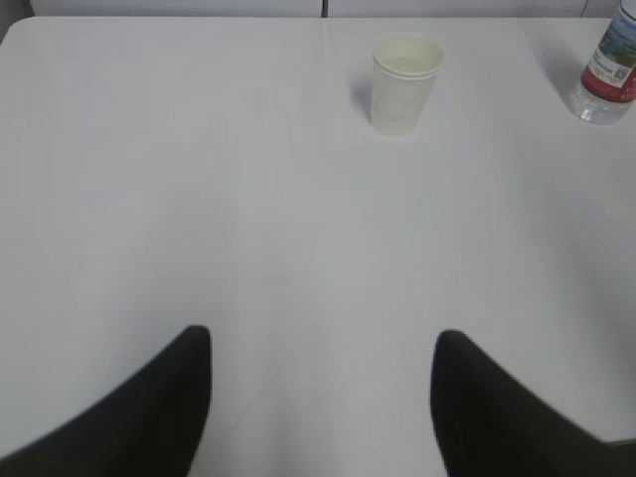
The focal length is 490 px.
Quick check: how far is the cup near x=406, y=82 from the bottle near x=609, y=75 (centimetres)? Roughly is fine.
23 centimetres.
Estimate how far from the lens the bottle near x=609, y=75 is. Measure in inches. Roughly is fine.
20 inches.
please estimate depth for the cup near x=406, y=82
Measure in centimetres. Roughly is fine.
46 centimetres.
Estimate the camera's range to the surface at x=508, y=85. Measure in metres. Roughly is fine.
0.60 metres.
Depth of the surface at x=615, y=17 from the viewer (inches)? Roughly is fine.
19 inches.
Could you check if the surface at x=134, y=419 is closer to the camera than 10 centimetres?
Yes.
